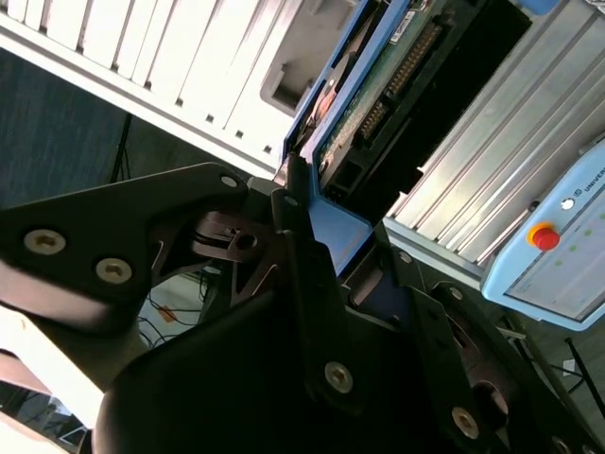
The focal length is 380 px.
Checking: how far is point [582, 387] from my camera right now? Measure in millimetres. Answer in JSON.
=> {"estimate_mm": 1744}
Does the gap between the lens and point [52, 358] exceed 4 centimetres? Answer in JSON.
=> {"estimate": true}
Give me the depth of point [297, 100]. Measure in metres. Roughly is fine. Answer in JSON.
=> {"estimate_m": 0.43}
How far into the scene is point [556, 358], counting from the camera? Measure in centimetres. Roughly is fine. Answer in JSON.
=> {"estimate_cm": 183}
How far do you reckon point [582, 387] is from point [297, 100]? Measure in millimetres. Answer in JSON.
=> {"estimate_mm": 2079}
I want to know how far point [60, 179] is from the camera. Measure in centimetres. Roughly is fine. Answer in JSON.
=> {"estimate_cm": 139}
